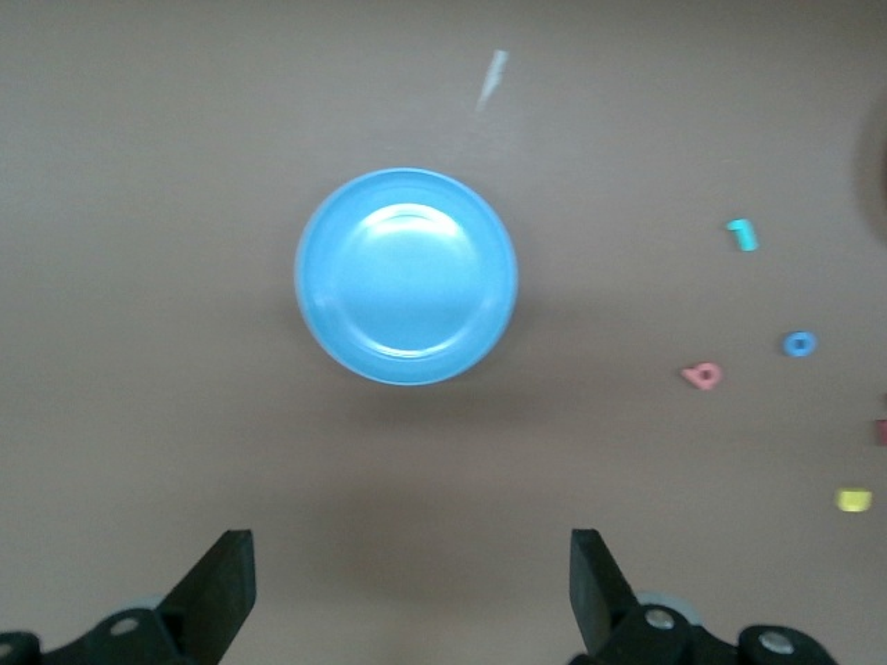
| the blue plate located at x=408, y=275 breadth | 20.2 centimetres |
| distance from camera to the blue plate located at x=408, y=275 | 50.8 centimetres |
